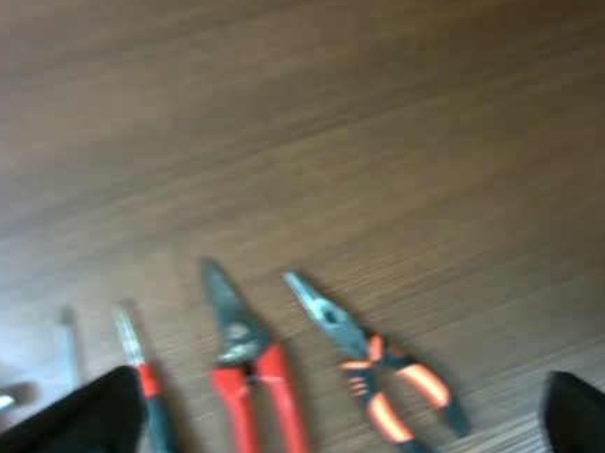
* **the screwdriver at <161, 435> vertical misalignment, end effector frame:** down 18 centimetres
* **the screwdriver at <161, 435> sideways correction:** left 12 centimetres
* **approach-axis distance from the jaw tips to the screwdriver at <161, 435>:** 14 centimetres
